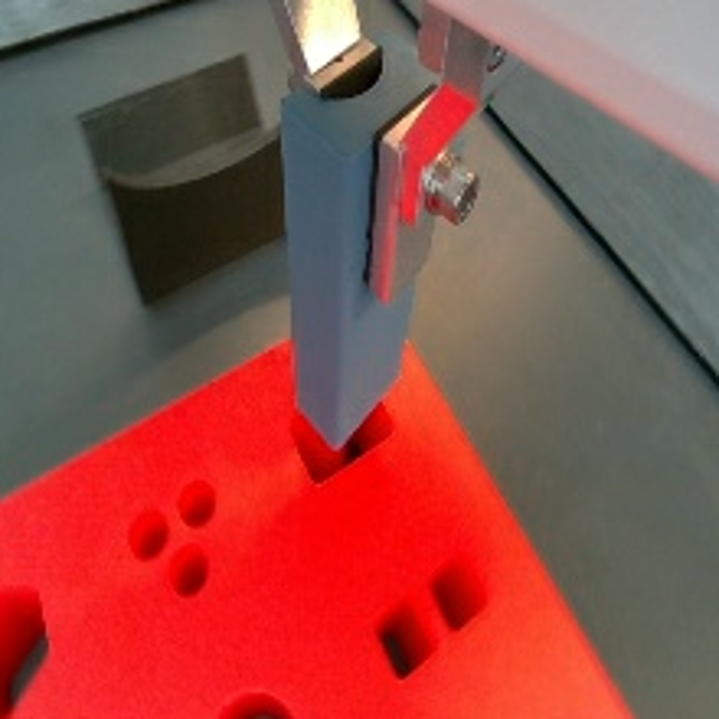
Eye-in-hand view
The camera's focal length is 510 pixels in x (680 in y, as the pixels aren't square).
The distance from the camera to the spot at (240, 416) is 22.3 cm.
From where the picture was taken, the spot at (367, 616) is about 19.3 cm away.
In camera coordinates, the spot at (292, 14) has a depth of 11.4 cm.
Along the camera's viewing axis, the spot at (37, 53) is 39.6 cm out.
Along the camera's viewing axis, the spot at (380, 674) is 18.5 cm out.
The spot at (632, 602) appears at a camera distance of 25.7 cm.
From the lens, the spot at (681, 403) is about 31.1 cm away.
